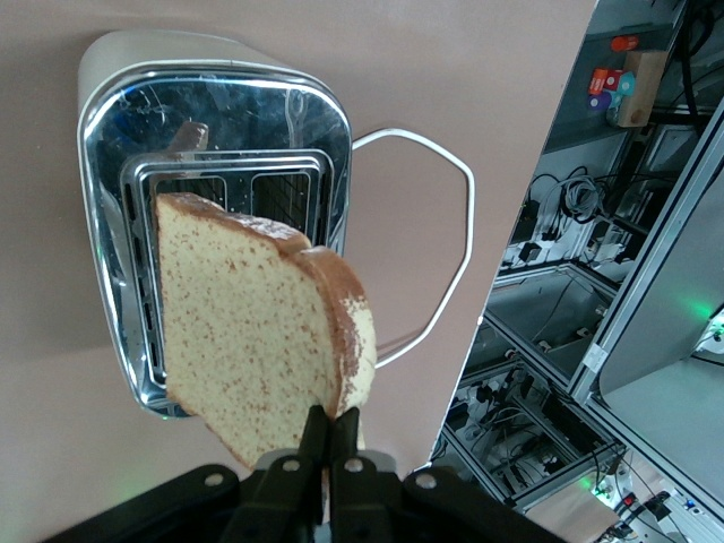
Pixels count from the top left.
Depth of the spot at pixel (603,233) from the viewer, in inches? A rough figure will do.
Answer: 82
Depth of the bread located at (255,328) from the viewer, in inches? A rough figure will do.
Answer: 7
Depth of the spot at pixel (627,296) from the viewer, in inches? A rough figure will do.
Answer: 45
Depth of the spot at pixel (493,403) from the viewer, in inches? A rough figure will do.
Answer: 99
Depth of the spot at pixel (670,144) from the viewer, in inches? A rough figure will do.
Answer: 75
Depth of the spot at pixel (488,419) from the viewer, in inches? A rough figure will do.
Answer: 102
